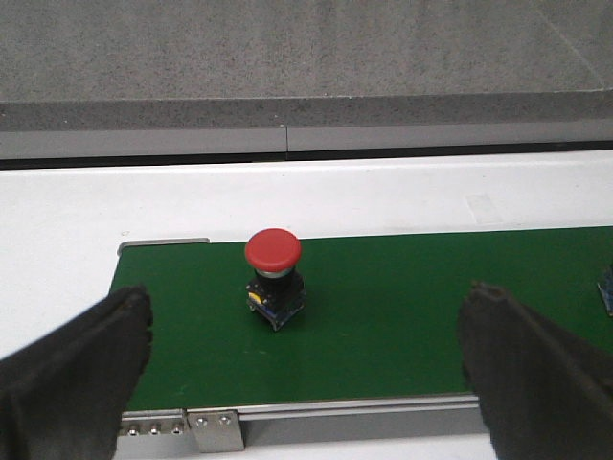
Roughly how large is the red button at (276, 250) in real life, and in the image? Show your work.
True size ≈ 3.9 cm
Edges: (245, 250), (301, 250)
Size in the image = 301 - 245 = 56 px
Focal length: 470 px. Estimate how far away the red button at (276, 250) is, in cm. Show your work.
Distance = focal length * true size / size in the image = 470 * 3.9 / 56 = 32.7 cm
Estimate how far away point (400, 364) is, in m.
0.339
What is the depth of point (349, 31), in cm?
66.3
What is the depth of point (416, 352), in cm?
34.6
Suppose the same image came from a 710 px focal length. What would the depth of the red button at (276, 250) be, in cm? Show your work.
Distance = focal length * true size / size in the image = 710 * 3.9 / 56 = 49.4 cm
